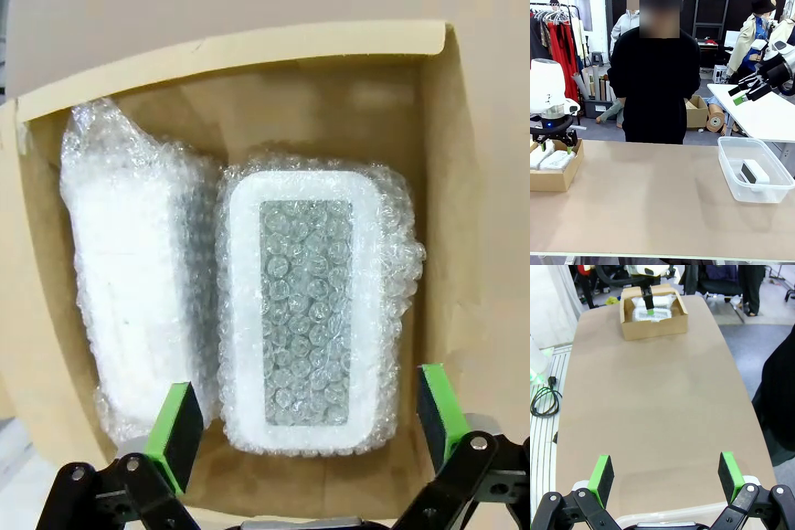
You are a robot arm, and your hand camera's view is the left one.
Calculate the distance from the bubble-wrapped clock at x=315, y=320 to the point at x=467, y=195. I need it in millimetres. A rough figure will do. 84
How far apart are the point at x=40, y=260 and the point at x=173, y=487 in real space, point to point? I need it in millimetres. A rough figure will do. 123
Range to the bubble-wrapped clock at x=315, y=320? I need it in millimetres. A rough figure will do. 175
